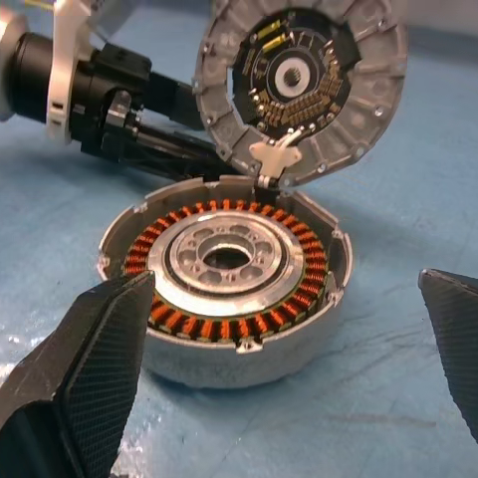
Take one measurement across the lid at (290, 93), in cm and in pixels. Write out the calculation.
True size ≈ 9.2 cm
Edges: (195, 93), (400, 93)
Size in the image = 400 − 195 = 205 px
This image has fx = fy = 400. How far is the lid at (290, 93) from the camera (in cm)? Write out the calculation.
Distance from the camera = focal length × true size / size in the image = 400 × 9.2 / 205 = 18.0 cm
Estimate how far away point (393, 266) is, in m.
0.195
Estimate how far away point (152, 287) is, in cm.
10.1
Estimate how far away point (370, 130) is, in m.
0.164
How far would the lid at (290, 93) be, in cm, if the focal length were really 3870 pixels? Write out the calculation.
Distance from the camera = focal length × true size / size in the image = 3870 × 9.2 / 205 = 173.7 cm
